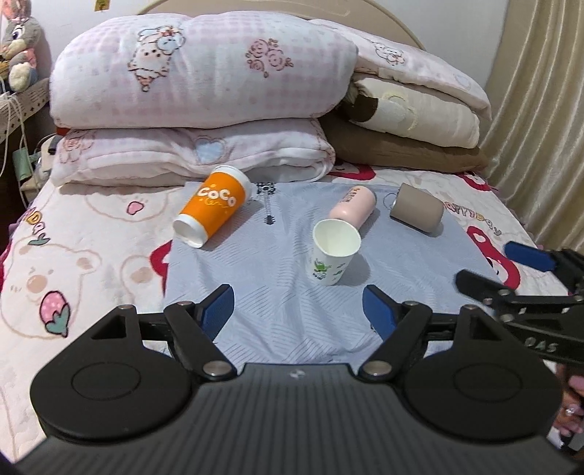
Nudge the pink tumbler a little rightward in the picture: are the orange CoCo cup seen at column 226, row 190 and the pink tumbler then closer together or further apart?
(A) further apart
(B) closer together
Answer: (A) further apart
If the orange CoCo cup seen at column 226, row 190 were spun around to face directly away from the pink tumbler, which side of the picture would it be facing, right or left?
(A) left
(B) right
Answer: (A) left
